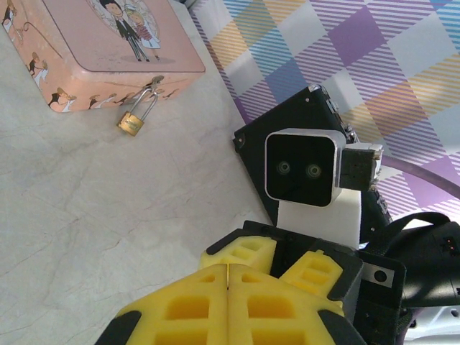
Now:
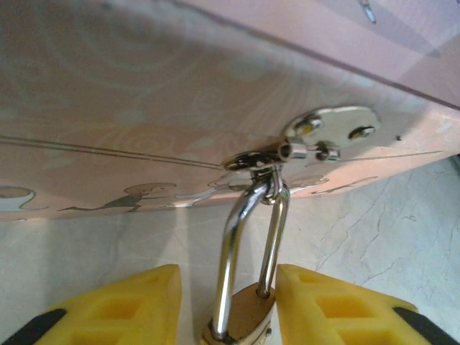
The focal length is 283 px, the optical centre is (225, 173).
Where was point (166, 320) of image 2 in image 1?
on the gripper
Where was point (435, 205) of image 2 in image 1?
[228, 201]
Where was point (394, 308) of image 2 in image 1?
on the gripper
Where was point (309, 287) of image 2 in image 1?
on the gripper
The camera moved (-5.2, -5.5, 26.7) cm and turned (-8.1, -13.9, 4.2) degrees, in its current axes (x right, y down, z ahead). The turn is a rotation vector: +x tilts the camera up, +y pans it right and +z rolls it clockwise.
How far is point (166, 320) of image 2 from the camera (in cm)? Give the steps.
Same point in image 1: it moves with the camera, so can't triangulate
Estimated depth ≈ 7.3 cm
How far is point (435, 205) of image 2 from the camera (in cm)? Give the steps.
Same point in image 1: (228, 201)
Lens distortion: small
Without the rotation = (228, 201) rotated by (8.1, 13.9, -4.2) degrees = (299, 158)
Shift in x = 299 − 435 = -136 px
Pixels from centre = 299 − 225 = 74 px
Depth = (focal length × move right − pixels from centre × move ahead) / shift = (283 × (-5.2) − 74 × 26.7) / (-136) = (-1471.6 − 1975.8) / (-136) = -3447.4 / (-136) = 25.3 cm
